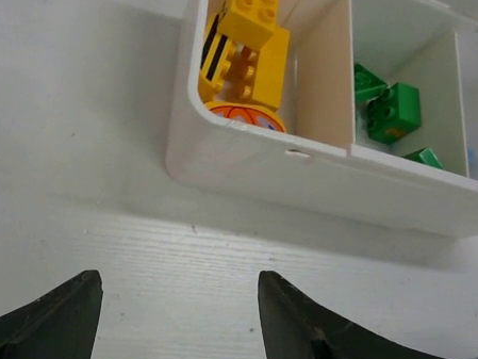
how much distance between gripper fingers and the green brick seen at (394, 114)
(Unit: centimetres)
22.9 cm
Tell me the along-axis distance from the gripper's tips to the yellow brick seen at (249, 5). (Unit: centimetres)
17.9 cm
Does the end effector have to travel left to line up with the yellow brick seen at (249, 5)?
nope
